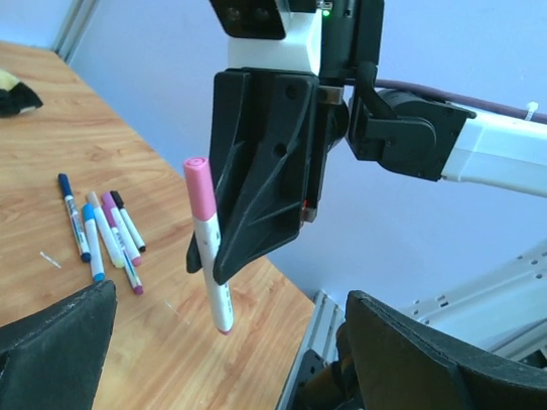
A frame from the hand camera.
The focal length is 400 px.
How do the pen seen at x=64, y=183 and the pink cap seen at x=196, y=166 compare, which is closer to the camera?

pink cap

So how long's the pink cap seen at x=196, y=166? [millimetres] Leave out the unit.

31

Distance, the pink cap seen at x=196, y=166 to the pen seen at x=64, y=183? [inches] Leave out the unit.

15

